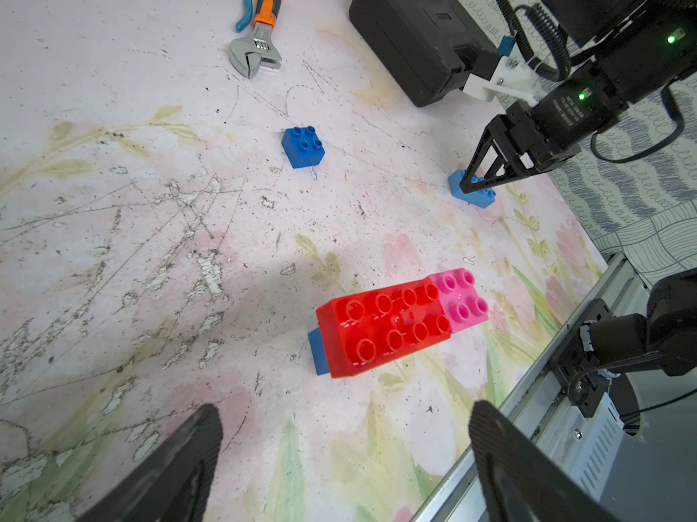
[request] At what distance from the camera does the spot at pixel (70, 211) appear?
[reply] 7.7 in
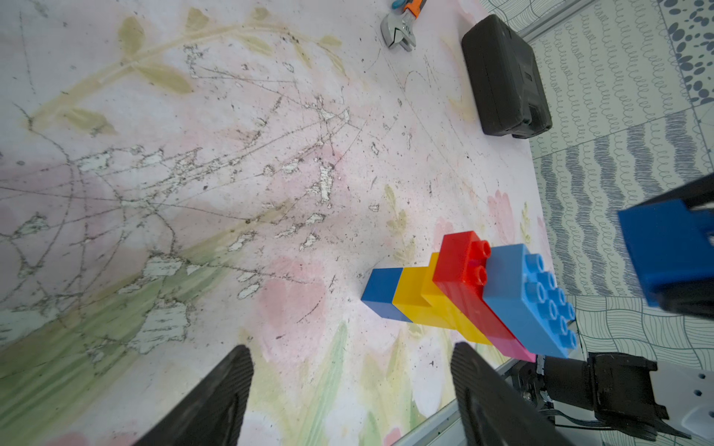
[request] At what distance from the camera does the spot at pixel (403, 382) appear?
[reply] 9.6 in
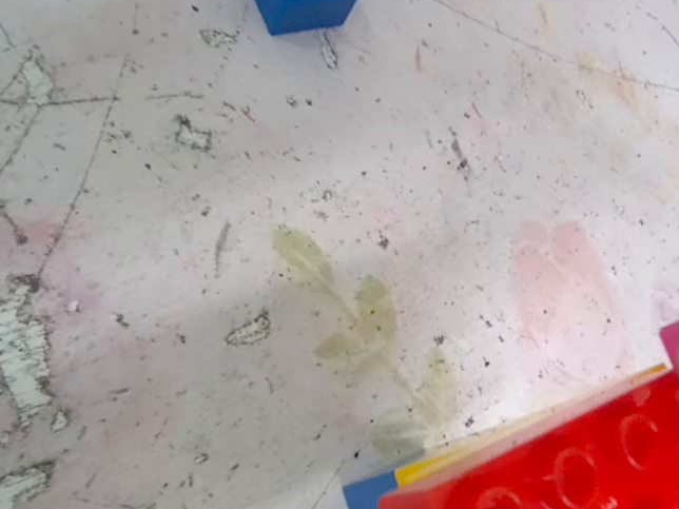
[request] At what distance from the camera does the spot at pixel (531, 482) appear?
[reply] 4.3 in
